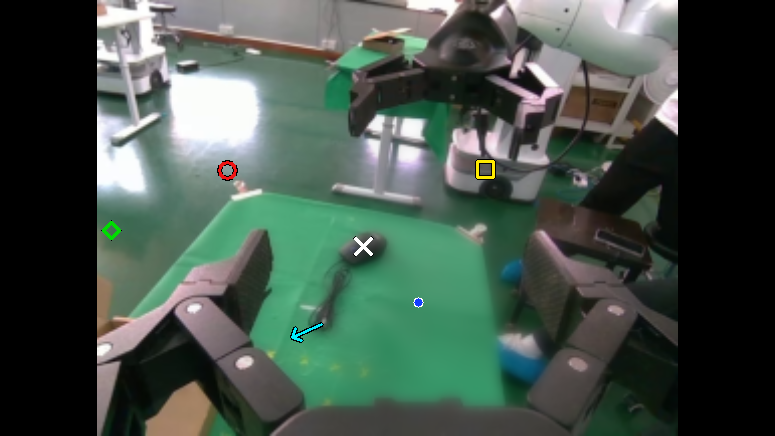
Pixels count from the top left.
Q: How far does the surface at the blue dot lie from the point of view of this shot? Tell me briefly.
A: Depth: 0.70 m.
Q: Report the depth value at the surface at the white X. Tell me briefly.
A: 0.76 m or so.
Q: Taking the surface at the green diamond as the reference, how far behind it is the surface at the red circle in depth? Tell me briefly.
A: 0.54 m.
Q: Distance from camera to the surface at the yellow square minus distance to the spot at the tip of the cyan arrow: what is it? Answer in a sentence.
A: The gap is 1.66 m.
